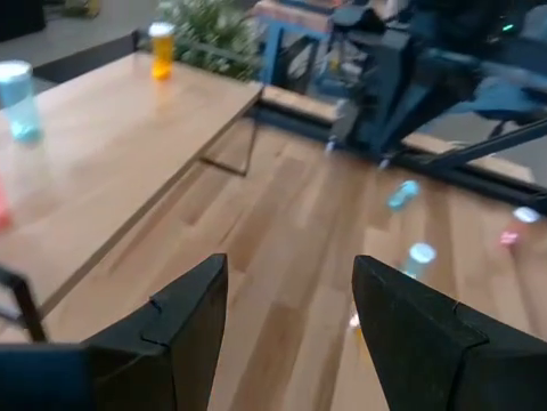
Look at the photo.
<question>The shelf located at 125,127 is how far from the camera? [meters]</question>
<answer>Roughly 0.374 m from the viewpoint.</answer>
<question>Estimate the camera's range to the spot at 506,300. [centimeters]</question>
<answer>49.7 cm, roughly.</answer>
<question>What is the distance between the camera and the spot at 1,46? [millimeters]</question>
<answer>Somewhere near 2700 mm.</answer>
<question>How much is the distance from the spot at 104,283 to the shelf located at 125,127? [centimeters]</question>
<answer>It comes to 17.2 cm.</answer>
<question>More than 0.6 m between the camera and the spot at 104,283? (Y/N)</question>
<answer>N</answer>
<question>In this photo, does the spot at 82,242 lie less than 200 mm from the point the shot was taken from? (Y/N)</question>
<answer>N</answer>
